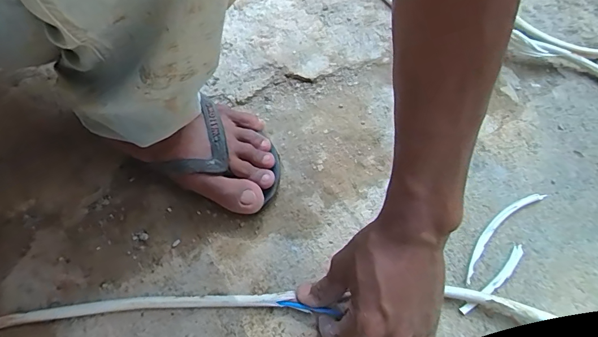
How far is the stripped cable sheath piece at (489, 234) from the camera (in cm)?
40.1
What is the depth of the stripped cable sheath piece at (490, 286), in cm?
37.9
